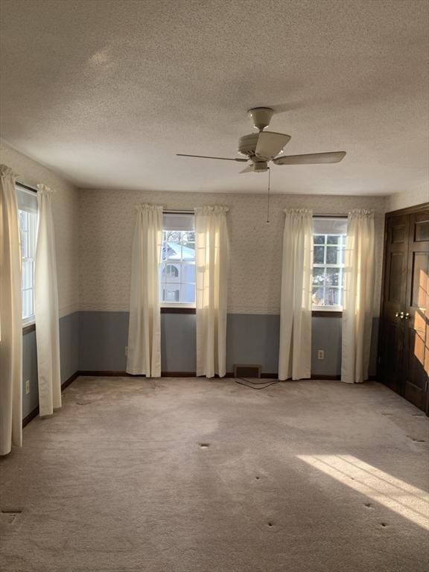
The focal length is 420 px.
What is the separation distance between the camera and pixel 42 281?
3.93m

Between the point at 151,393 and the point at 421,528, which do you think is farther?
the point at 151,393

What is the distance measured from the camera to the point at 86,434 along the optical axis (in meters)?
3.64

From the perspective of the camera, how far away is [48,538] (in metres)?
2.29

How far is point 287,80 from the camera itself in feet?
6.66

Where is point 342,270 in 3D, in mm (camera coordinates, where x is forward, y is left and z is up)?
(5609, -1716, 205)

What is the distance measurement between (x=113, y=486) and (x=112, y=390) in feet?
7.07

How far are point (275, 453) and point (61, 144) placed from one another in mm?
2989

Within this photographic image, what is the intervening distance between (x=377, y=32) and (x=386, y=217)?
4.15 meters

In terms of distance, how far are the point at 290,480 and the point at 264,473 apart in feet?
0.63

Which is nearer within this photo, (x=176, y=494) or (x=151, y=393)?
(x=176, y=494)

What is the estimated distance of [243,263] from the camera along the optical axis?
5535mm

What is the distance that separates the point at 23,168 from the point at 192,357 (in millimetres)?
3044

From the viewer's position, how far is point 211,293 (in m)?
5.35

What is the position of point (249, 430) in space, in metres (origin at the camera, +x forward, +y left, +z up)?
(3.81, -0.32, -1.31)

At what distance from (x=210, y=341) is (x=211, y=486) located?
8.50 ft

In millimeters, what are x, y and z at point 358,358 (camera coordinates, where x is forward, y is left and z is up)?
(5383, -1858, -936)

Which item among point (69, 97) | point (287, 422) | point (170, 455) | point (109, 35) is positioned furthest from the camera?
point (287, 422)

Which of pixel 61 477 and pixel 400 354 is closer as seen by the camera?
pixel 61 477

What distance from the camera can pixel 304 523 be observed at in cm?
247

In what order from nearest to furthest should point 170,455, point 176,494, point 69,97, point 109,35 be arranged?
point 109,35 → point 69,97 → point 176,494 → point 170,455

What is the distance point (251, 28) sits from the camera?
5.23 feet

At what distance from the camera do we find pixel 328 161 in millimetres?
2600
